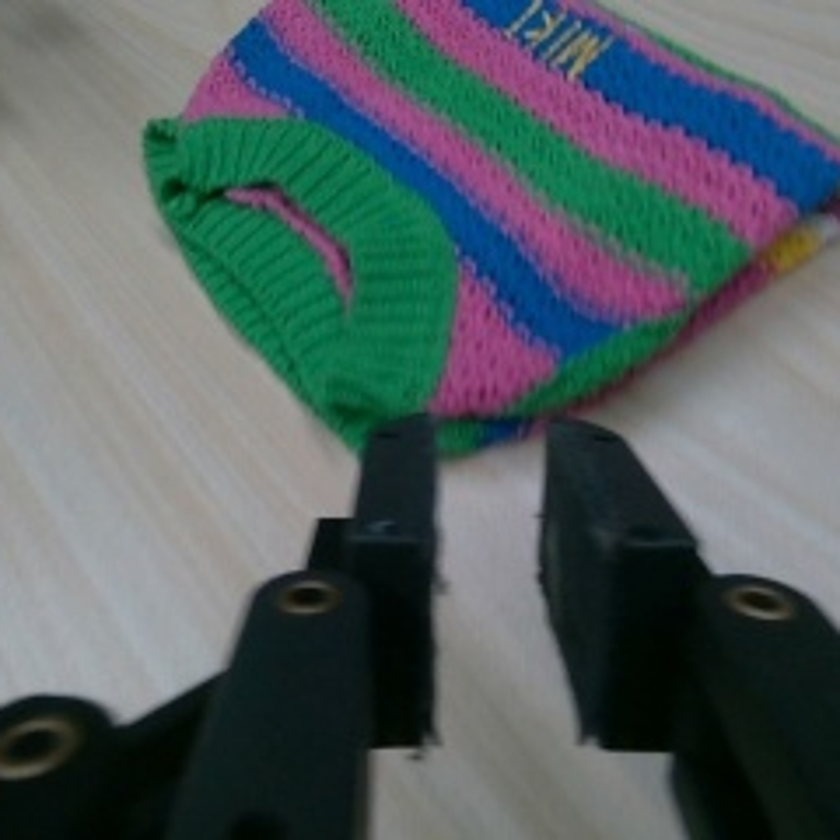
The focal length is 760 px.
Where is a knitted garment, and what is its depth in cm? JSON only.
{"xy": [481, 194], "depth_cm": 18.4}
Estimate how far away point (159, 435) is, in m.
0.181
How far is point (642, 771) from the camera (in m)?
0.130
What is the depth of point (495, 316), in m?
0.167
